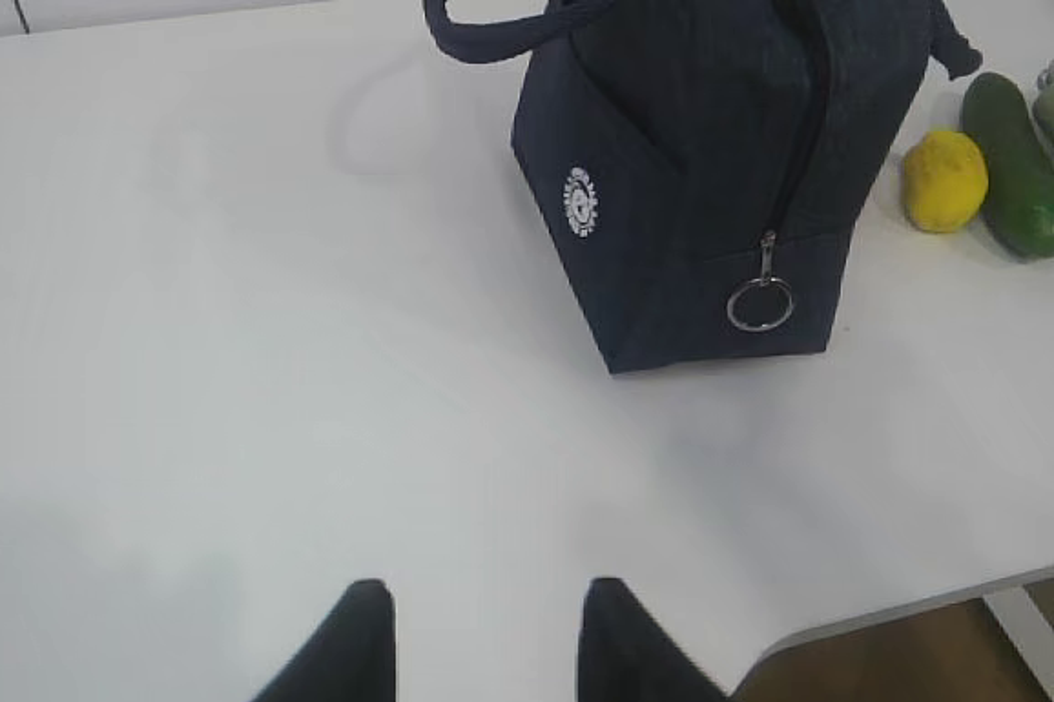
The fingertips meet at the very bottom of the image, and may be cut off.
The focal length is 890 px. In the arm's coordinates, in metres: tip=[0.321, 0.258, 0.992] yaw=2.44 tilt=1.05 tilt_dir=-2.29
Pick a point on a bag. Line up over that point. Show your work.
Bag: at (708, 165)
Going straight down, the gripper lands: below the picture
Error right in the picture ≈ 0.089 m
Error up in the picture ≈ 0.240 m
Picture right, in the arm's axes = (cos(yaw), sin(yaw)) = (cos(2.44), sin(2.44)) = (-0.764, 0.645)
Picture up, in the arm's axes = (-sin(yaw), cos(yaw)) = (-0.645, -0.764)
Move = error right × picture right + error up × picture up = 0.089 × (-0.764, 0.645) + 0.240 × (-0.645, -0.764) = (-0.223, -0.126) m
Goal = tip + move = (0.321, 0.258) + (-0.223, -0.126) = (0.098, 0.132) m
Length of the move = √((-0.223)² + (-0.126)²) = 0.256 m
Lined up before moving (within 0.02 m)? 0.256 ≥ 0.02, so no
